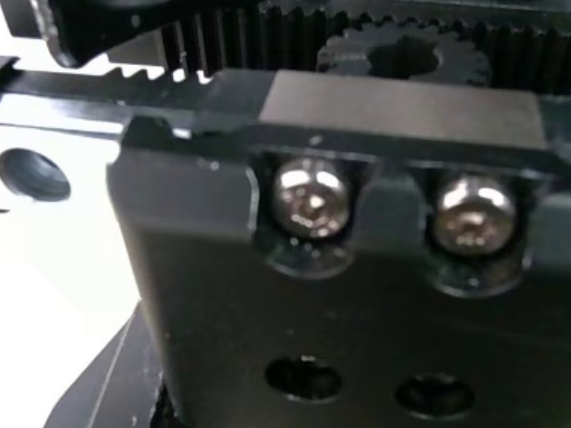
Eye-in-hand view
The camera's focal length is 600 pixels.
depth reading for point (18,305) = 11.5 cm
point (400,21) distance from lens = 6.3 cm
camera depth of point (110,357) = 6.8 cm
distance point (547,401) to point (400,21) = 4.0 cm
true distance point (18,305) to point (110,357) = 5.6 cm
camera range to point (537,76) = 6.4 cm
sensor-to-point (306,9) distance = 6.4 cm
